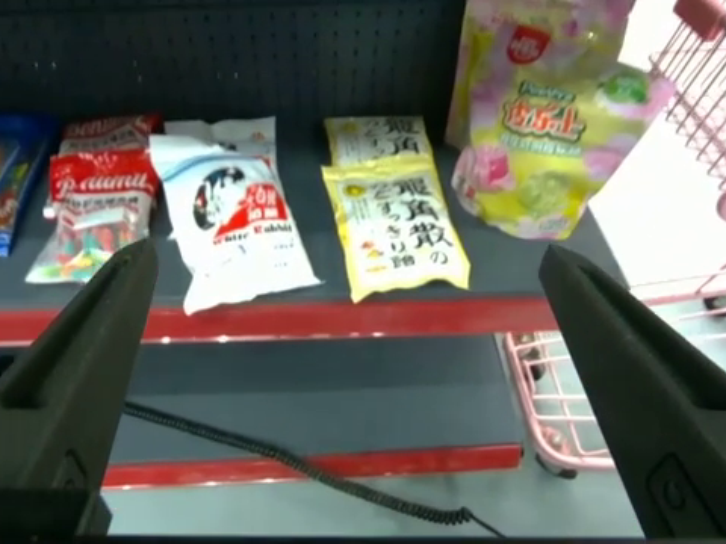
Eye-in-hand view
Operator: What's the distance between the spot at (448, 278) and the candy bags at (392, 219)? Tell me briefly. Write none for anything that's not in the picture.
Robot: Around 3.3 in, point to point.
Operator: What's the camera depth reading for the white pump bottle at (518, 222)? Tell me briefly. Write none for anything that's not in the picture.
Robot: none
